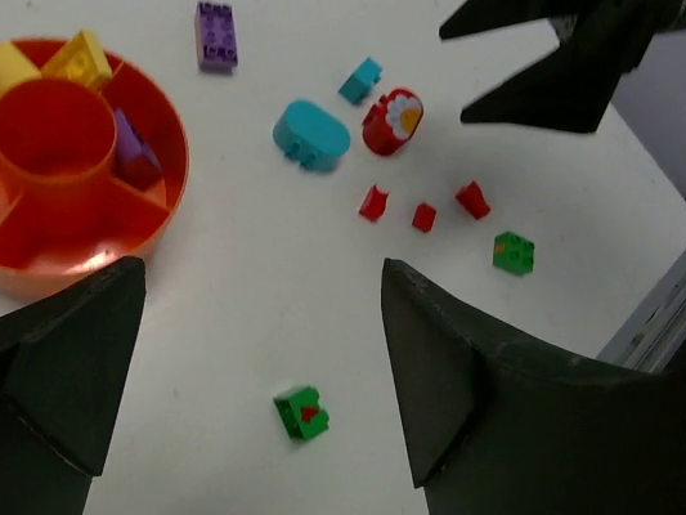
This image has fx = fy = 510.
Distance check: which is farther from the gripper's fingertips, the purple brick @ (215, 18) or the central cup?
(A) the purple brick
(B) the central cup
A
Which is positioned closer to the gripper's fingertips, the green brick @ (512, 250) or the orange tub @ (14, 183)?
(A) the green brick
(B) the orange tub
B
